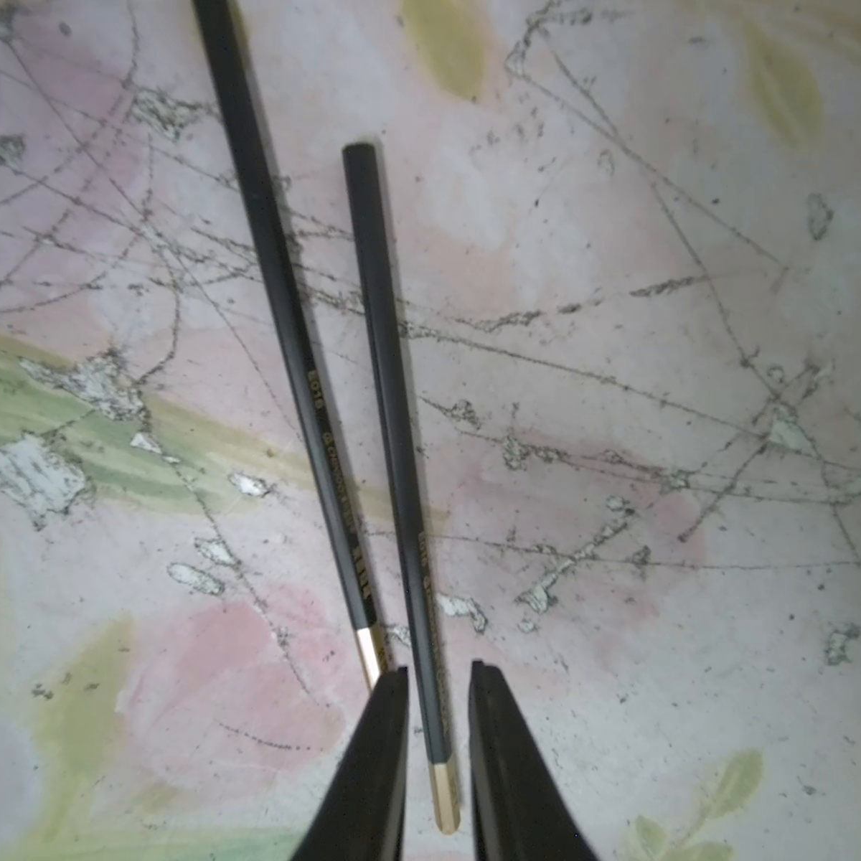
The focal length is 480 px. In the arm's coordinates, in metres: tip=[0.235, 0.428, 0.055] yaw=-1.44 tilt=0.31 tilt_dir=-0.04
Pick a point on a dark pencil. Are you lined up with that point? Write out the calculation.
Dark pencil: at (270, 225)
Going straight down, the gripper lands at: (430, 604)
Gap right in the picture ≈ -0.037 m
Gap up in the picture ≈ 0.088 m
Picture right, in the arm's axes = (cos(yaw), sin(yaw)) = (cos(-1.44), sin(-1.44)) = (0.130, -0.991)
Picture up, in the arm's axes = (-sin(yaw), cos(yaw)) = (0.991, 0.130)
Move = gap right × picture right + gap up × picture up = -0.037 × (0.130, -0.991) + 0.088 × (0.991, 0.130) = (0.082, 0.048) m
Goal = tip + move = (0.235, 0.428) + (0.082, 0.048) = (0.317, 0.476) m
Length of the move = √(0.082² + 0.048²) = 0.095 m
Lined up (within 0.02 m)? 0.095 ≥ 0.02, so no
